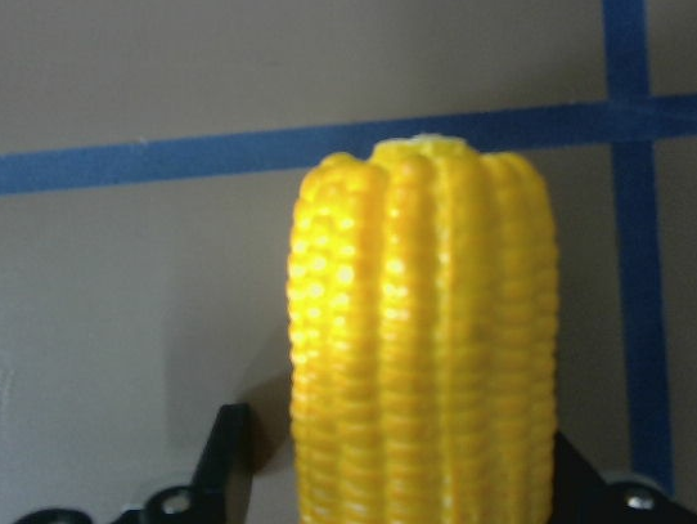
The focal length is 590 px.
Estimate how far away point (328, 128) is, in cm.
14.1
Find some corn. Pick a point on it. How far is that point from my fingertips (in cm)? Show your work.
Where the fingertips would meet: pixel (374, 430), depth ~ 16.0 cm
Corn: pixel (423, 256), depth ~ 9.8 cm
Ahead = object depth - fingertip depth = 9.8 - 16.0 = -6.2 cm
Right of the fingertips ~ 0.3 cm
Down from the fingertips ~ -5.1 cm
Total distance = sqrt(ahead**2 + right**2 + down**2) = sqrt((-6.2)**2 + 0.3**2 + (-5.1)**2) = 8.0 cm
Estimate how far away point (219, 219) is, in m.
0.144
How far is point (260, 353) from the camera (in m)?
0.145
